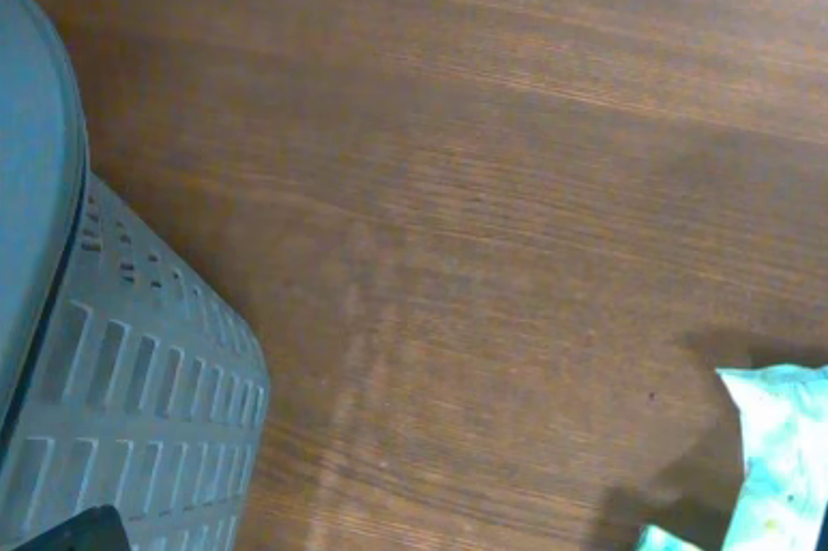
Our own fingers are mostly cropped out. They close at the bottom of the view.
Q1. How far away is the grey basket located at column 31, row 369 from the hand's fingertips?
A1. 11.6 cm.

